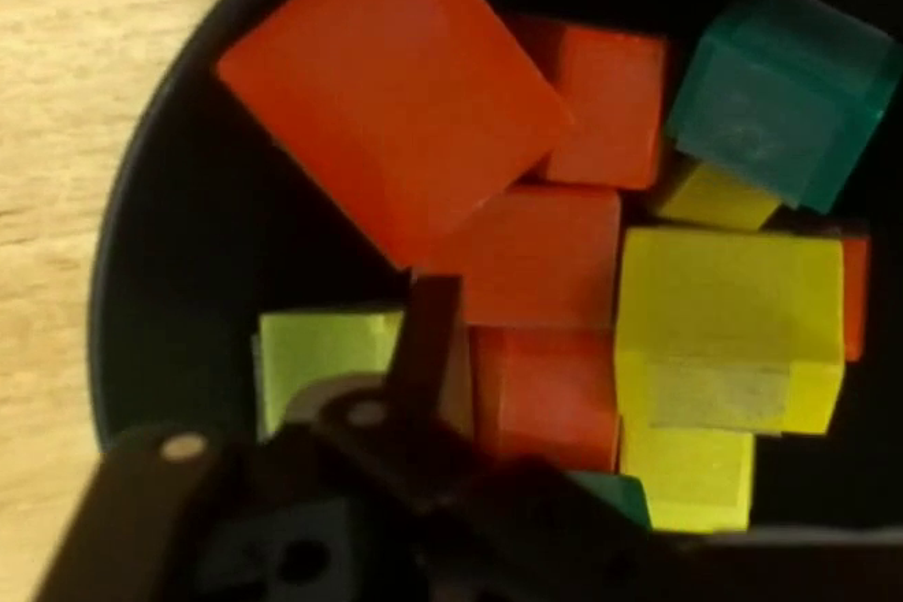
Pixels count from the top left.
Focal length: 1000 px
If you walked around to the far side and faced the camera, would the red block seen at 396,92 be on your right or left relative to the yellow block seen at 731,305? Right
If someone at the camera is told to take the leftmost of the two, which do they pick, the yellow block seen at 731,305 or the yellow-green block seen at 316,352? The yellow-green block
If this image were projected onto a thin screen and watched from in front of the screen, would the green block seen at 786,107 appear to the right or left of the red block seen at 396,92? Right
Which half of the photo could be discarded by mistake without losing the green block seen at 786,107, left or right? Left
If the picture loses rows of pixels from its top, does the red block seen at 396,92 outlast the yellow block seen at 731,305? No
